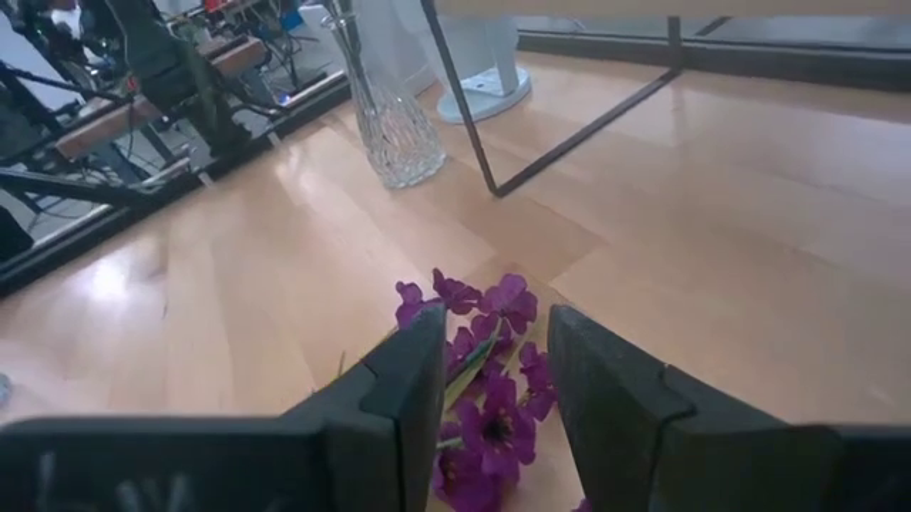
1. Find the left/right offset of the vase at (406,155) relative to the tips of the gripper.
5.2 centimeters left
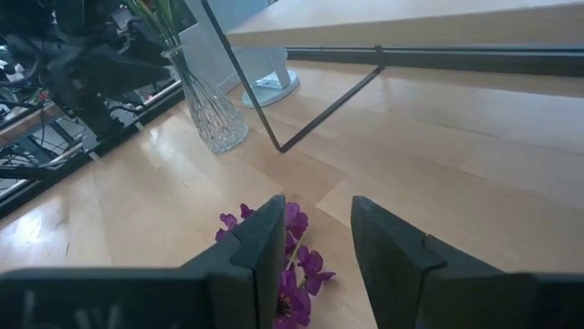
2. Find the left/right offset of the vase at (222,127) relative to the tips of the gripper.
10.6 centimeters left
